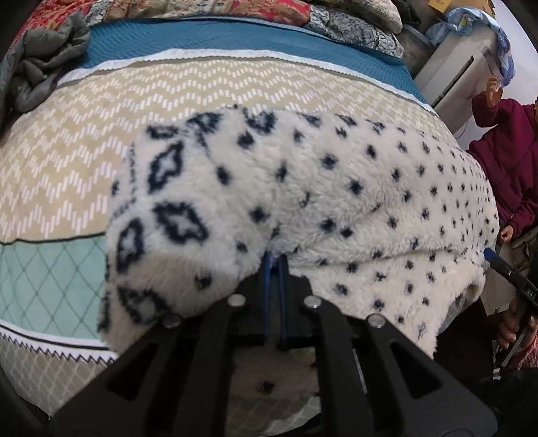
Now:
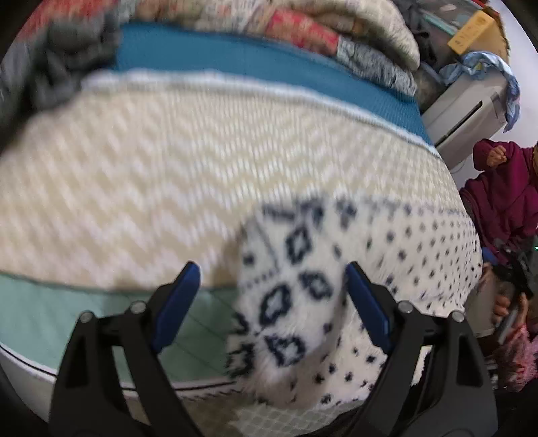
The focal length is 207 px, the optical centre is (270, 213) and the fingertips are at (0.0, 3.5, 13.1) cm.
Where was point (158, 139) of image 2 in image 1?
[112, 106]
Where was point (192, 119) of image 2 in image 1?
[145, 84]
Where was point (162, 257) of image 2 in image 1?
[93, 201]
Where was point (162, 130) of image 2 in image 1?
[117, 98]
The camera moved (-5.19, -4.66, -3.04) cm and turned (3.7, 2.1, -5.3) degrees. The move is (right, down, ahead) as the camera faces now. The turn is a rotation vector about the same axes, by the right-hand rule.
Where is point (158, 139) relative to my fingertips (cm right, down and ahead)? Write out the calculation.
Match in image 1: (112, 106)
Lens distortion: too large to triangulate
Depth by eye ≈ 19.9 cm
Right of the camera ≈ -12.6 cm
Down from the camera ≈ -8.4 cm
From the fingertips = (right, down, depth) - fingertips = (-12.6, -8.4, 19.9) - (0.0, 3.5, 13.1) = (-12.6, -11.9, 6.8) cm
Would closing now pinch that exact spot? no
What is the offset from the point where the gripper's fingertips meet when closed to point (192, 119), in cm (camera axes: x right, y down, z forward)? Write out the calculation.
Match in image 1: (145, 84)
Lens distortion: too large to triangulate
Depth by eye ≈ 22.8 cm
Right of the camera ≈ -9.8 cm
Down from the camera ≈ -11.8 cm
From the fingertips = (right, down, depth) - fingertips = (-9.8, -11.8, 22.8) - (0.0, 3.5, 13.1) = (-9.8, -15.3, 9.7) cm
Would closing now pinch that exact spot? no
